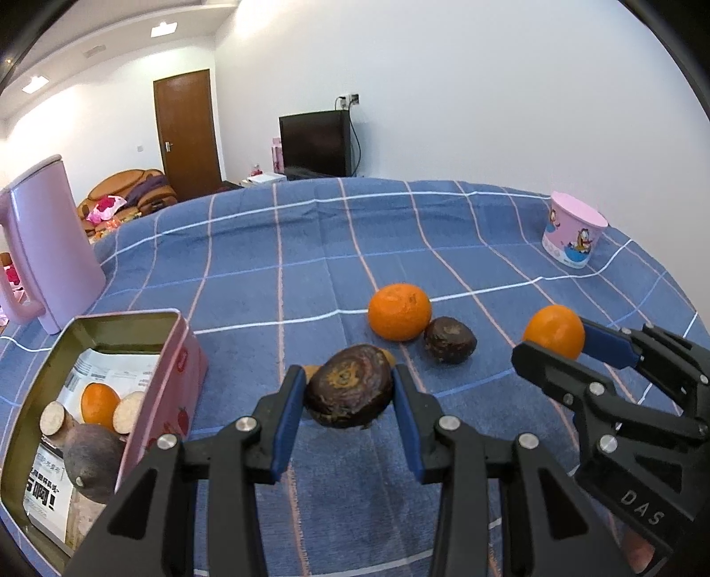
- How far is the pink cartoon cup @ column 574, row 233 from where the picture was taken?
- 10.5 inches.
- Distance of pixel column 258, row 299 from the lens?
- 9.5 inches.
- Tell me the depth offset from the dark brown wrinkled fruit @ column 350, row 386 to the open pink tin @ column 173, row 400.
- 0.9 inches.
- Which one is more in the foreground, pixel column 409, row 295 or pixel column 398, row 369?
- Pixel column 398, row 369.
